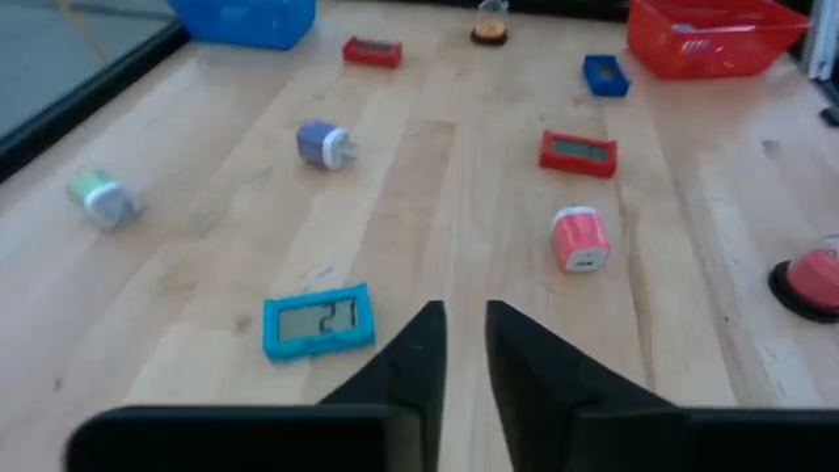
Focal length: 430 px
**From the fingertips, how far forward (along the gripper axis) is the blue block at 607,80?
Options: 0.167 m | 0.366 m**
0.366 m

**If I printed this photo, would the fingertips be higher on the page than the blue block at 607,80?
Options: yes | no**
no

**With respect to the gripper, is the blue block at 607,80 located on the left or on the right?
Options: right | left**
right

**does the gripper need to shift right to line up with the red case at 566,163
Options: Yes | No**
Yes

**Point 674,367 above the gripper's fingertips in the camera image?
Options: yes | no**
no

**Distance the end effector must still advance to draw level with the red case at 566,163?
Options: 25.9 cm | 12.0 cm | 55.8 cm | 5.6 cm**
25.9 cm

